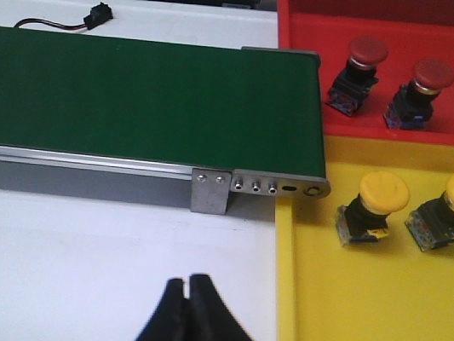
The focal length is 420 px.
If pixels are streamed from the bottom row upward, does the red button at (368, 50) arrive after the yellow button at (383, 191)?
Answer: yes
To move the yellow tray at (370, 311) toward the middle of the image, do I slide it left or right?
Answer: left
